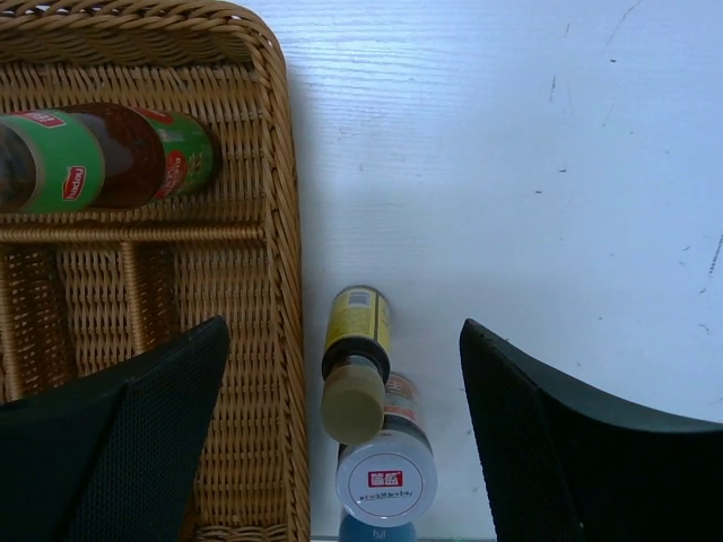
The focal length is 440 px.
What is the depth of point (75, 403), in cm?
7.7
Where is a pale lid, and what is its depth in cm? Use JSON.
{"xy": [353, 400], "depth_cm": 18.8}
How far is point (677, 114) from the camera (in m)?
0.299
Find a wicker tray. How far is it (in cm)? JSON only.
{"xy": [98, 287], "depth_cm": 32.8}
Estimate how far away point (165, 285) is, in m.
0.314
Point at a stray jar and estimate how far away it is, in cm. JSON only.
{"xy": [355, 364], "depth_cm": 20.9}
